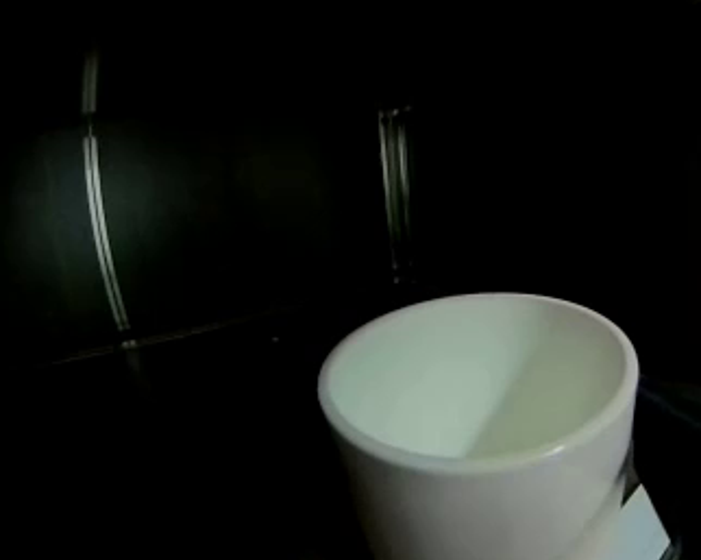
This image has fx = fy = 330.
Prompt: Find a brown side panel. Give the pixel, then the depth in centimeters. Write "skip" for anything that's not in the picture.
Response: skip

